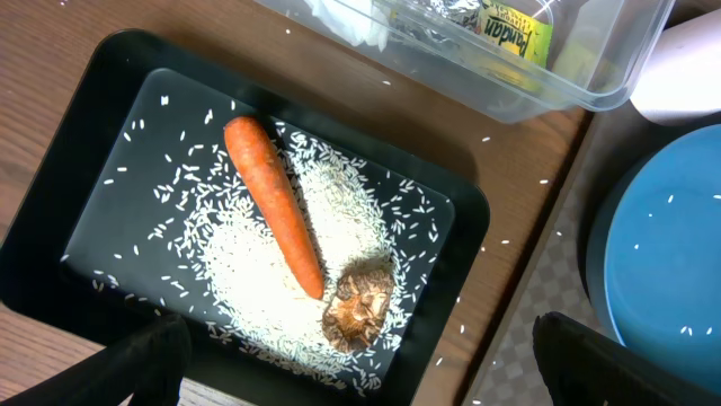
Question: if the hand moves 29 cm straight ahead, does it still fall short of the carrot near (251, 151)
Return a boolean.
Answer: false

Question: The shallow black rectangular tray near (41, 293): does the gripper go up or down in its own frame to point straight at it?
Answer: down

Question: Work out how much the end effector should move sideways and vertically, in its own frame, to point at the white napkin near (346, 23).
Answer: left: 1.1 cm / up: 7.3 cm

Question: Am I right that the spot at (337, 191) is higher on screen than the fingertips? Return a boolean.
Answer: true

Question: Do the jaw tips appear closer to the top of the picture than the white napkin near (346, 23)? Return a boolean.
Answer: false

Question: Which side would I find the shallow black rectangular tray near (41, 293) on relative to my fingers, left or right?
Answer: left

